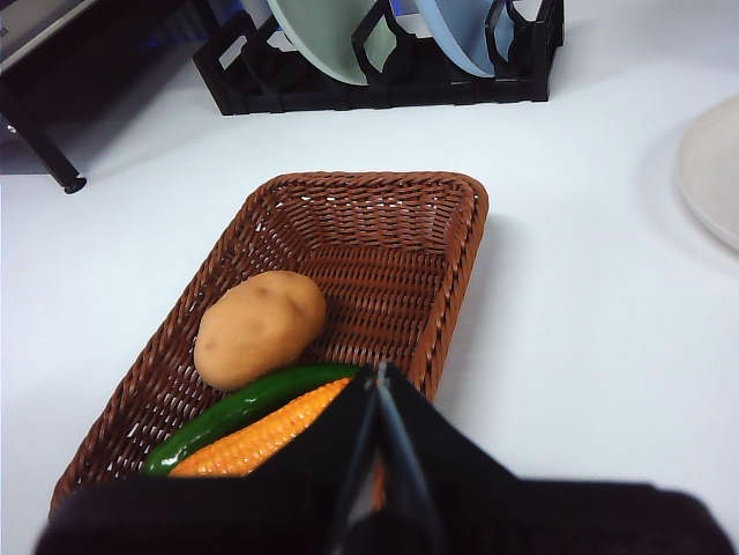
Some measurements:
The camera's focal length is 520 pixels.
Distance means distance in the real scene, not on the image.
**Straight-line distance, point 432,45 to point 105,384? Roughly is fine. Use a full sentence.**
In the real scene, point 432,45 and point 105,384 are separated by 21 inches, point to point.

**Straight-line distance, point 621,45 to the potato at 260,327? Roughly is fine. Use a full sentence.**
In the real scene, point 621,45 and the potato at 260,327 are separated by 20 inches, point to point.

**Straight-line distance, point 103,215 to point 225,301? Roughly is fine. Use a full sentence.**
In the real scene, point 103,215 and point 225,301 are separated by 14 inches, point to point.

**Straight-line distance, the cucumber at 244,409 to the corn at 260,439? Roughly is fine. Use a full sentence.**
In the real scene, the cucumber at 244,409 and the corn at 260,439 are separated by 2 inches, point to point.

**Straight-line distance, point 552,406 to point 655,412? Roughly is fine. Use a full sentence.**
In the real scene, point 552,406 and point 655,412 are separated by 2 inches, point to point.

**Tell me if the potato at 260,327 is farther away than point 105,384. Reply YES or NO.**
NO

